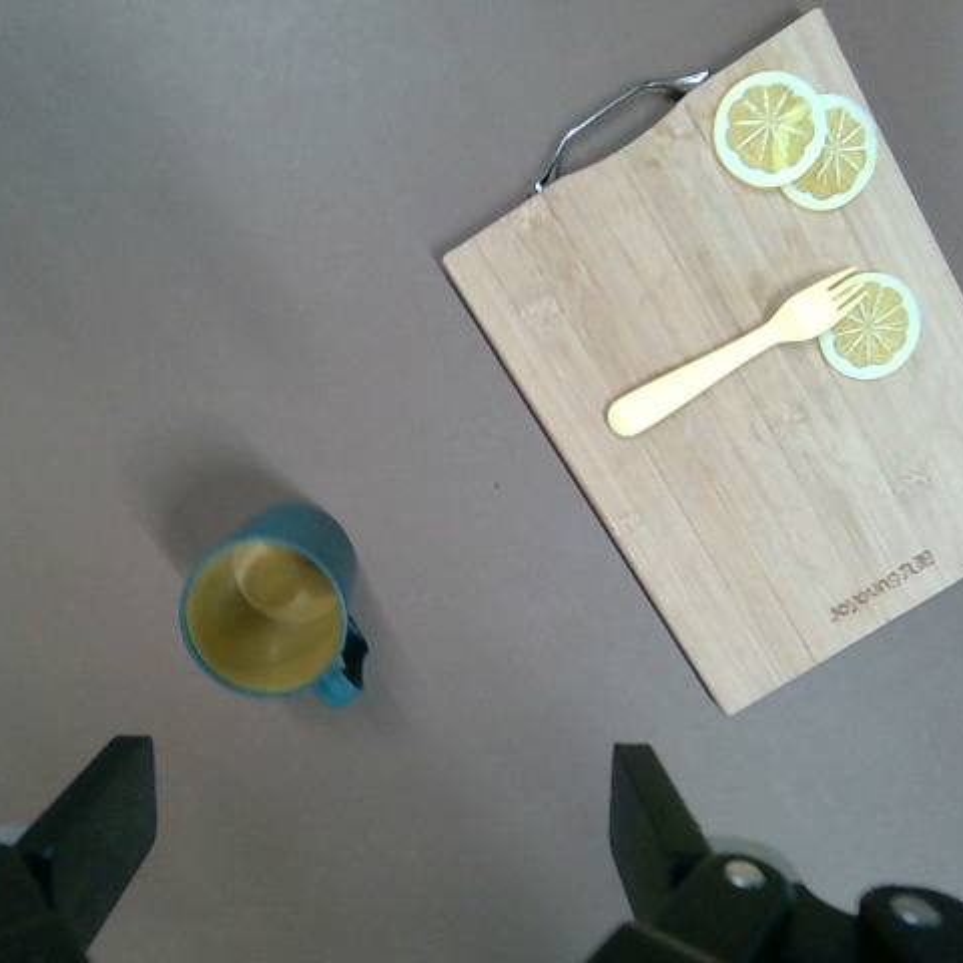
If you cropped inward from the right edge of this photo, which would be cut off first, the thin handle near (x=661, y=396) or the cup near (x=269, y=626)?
The thin handle
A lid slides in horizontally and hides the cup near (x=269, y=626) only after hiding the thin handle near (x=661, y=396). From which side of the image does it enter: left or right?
Right
